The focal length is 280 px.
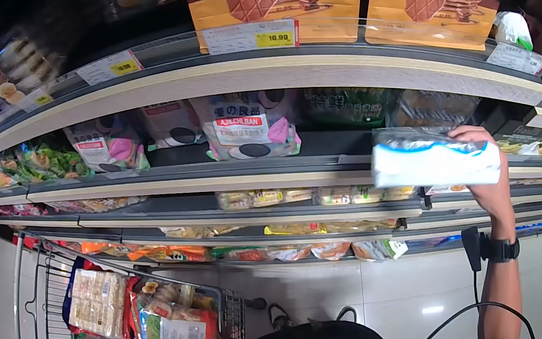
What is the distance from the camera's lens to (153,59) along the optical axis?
290 millimetres

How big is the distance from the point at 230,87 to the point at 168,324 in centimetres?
71.5

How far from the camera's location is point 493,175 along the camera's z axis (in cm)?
24.3

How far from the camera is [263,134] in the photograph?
43.3cm

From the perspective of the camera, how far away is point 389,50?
0.254 meters

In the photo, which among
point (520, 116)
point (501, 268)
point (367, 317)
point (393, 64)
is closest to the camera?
point (393, 64)

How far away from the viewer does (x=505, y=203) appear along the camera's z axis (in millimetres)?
274

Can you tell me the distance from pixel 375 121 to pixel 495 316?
0.426 m

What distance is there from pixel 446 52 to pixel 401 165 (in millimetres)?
146

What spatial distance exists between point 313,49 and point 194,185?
420 mm

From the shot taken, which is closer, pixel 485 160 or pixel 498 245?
pixel 485 160

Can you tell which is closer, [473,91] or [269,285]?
[473,91]

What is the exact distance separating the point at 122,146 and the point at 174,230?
56.0 cm

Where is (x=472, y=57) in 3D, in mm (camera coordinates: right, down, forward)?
(229, -143, 243)

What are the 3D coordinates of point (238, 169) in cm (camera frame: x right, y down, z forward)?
(-6.4, 0.0, 53.4)

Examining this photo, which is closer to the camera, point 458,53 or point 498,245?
point 458,53

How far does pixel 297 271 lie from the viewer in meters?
1.404

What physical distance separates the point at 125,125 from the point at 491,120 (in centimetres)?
68.7

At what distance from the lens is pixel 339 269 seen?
54.85 inches

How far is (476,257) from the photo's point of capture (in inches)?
12.76

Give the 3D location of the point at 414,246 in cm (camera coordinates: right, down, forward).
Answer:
(67.1, 36.3, 114.5)

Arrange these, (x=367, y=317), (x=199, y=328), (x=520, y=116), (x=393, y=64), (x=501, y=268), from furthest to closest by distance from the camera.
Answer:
(x=367, y=317)
(x=199, y=328)
(x=520, y=116)
(x=501, y=268)
(x=393, y=64)

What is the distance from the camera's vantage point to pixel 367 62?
9.83 inches
